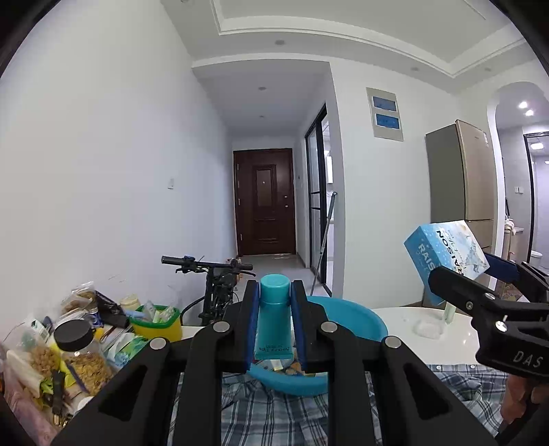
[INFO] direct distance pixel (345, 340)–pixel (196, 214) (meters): 1.91
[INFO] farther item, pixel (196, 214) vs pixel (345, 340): pixel (196, 214)
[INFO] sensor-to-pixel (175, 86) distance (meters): 1.13
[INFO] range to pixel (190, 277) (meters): 1.59
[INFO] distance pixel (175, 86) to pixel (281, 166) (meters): 3.11
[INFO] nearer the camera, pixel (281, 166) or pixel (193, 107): pixel (193, 107)
